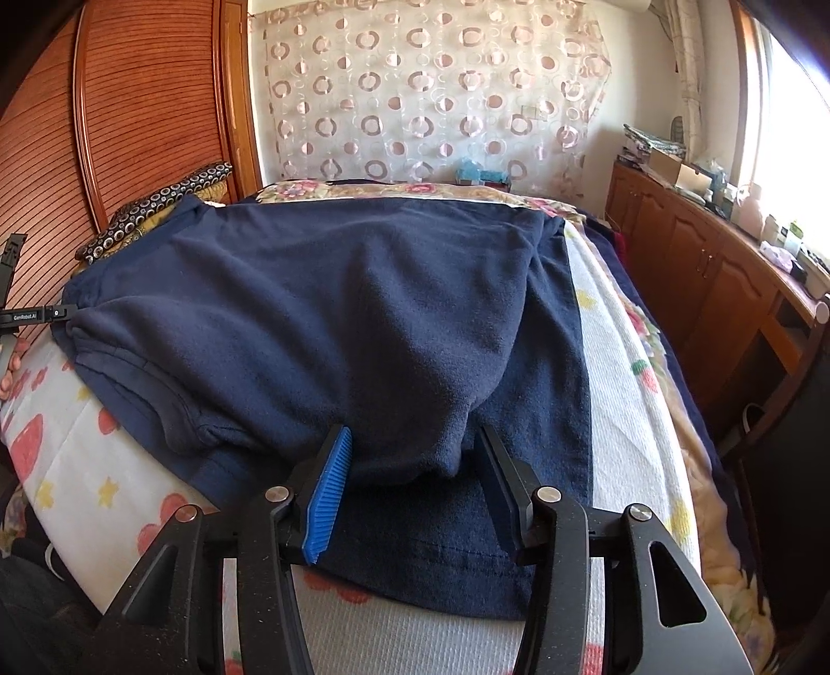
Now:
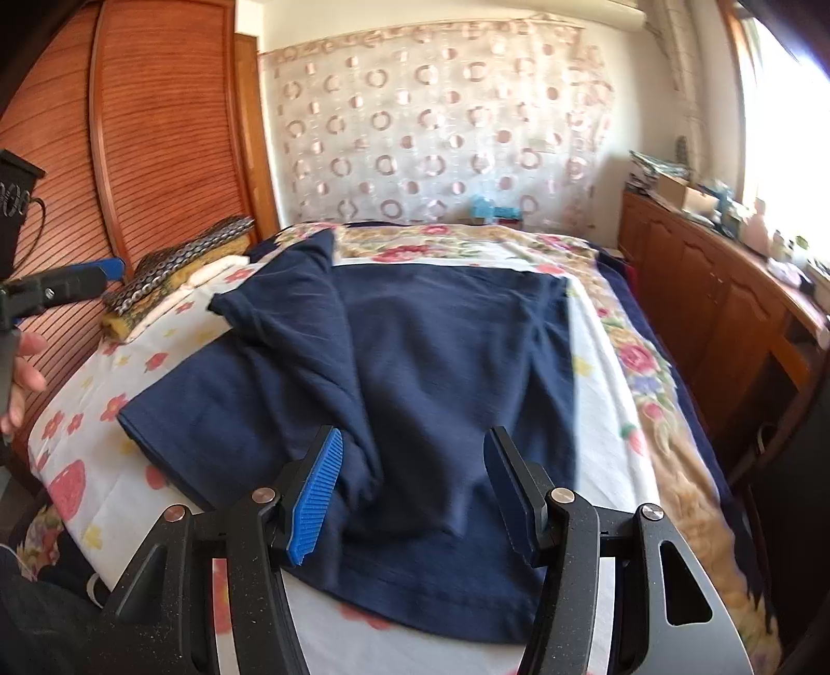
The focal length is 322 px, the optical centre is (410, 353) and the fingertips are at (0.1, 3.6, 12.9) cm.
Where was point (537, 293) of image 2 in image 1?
[533, 226]
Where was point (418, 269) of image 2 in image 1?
[404, 202]
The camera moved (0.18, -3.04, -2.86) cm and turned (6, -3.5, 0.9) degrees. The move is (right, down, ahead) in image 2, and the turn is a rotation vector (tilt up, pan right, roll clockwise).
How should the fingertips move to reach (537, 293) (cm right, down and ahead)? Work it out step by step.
In image 1: (533, 226)
Lens distortion: too large to triangulate
Estimated depth ≈ 29.0 cm
Right of the camera ≈ 12.2 cm
Down from the camera ≈ -5.9 cm
Offset = (right, down, depth) − fingertips = (12.2, -5.9, 29.0) − (0.1, 3.6, 12.9) = (12.1, -9.5, 16.1) cm
Is that point where the fingertips would close? no
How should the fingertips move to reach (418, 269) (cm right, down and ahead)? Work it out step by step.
In image 1: (404, 202)
Lens distortion: too large to triangulate
Estimated depth ≈ 35.0 cm
Right of the camera ≈ 0.9 cm
Down from the camera ≈ -9.4 cm
Offset = (right, down, depth) − fingertips = (0.9, -9.4, 35.0) − (0.1, 3.6, 12.9) = (0.8, -13.0, 22.1) cm
Is that point where the fingertips would close? no
